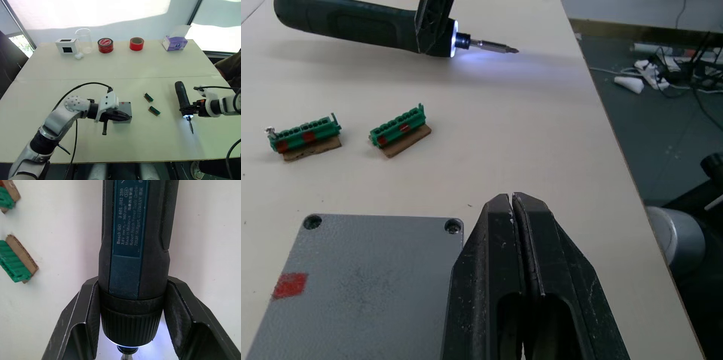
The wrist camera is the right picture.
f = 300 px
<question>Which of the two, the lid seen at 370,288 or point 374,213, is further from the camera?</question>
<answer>It's point 374,213.</answer>
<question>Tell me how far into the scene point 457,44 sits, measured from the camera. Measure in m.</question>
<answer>The depth is 0.265 m.</answer>
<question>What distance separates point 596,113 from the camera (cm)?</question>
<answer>It's about 25.6 cm away.</answer>
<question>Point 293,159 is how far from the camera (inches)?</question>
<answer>Depth: 8.0 in.</answer>
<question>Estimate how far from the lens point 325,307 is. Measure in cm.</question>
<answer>Maybe 9.9 cm.</answer>
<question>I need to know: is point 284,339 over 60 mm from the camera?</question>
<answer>Yes</answer>
